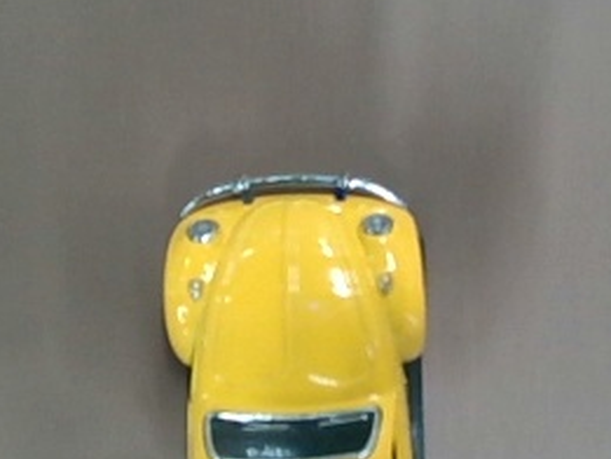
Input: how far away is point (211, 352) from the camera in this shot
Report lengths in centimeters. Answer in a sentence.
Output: The distance from the camera to point (211, 352) is 14.5 cm.
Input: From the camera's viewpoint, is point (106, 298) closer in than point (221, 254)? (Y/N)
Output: N
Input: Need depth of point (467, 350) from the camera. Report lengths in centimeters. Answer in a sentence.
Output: As far as I can tell, point (467, 350) is 17.0 cm from the camera.
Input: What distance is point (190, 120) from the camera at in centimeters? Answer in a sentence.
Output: The scene depth at point (190, 120) is 16.6 cm.
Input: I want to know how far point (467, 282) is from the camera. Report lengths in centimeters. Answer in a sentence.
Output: The estimated depth of point (467, 282) from the camera is 16.8 cm.
